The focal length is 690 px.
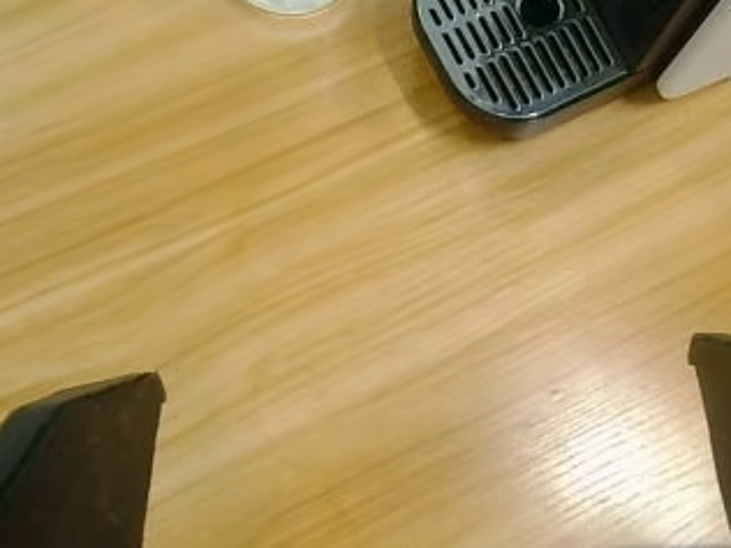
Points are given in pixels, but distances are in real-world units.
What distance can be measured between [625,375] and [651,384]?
0.042 feet

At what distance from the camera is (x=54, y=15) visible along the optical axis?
13.06 inches

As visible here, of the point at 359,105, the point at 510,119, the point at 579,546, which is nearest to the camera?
the point at 579,546

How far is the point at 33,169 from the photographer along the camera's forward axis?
0.310 m

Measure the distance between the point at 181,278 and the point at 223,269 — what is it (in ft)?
0.057

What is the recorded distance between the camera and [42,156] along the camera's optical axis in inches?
12.27

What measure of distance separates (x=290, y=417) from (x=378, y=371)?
0.138 ft

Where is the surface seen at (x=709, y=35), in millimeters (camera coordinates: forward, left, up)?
(292, -138, 94)

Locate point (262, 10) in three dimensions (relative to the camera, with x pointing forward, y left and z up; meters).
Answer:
(0.340, 0.044, 0.113)

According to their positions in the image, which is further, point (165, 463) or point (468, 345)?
point (468, 345)

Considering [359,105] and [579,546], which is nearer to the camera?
[579,546]

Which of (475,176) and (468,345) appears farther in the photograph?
(475,176)

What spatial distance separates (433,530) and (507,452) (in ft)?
0.154

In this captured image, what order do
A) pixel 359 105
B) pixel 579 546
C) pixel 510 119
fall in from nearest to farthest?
pixel 579 546
pixel 510 119
pixel 359 105

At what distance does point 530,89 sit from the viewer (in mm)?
312

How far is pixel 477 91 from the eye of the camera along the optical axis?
30.8cm

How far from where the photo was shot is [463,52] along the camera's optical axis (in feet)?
1.025

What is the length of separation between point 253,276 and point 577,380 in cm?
14.8

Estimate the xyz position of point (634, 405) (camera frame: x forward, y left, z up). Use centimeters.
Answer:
(29.7, -12.1, -5.7)

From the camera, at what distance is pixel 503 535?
0.275m

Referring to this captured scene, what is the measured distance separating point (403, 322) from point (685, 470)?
0.143m

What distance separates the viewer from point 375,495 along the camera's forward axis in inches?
10.89

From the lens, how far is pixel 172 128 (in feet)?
1.049
